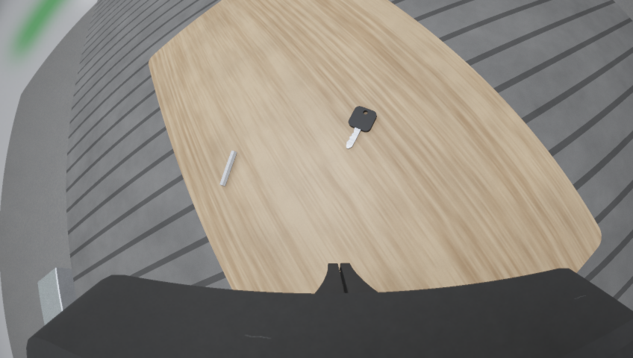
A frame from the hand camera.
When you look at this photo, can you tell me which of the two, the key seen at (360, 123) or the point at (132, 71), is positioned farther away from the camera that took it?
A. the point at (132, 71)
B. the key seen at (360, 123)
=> A
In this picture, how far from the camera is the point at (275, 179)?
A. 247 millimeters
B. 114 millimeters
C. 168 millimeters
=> A
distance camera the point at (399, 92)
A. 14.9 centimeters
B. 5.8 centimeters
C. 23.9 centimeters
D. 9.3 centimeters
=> C
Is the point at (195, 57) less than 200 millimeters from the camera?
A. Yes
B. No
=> B
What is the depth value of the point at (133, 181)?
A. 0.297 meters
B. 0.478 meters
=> A
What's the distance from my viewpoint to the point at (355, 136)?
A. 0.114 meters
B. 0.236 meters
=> B
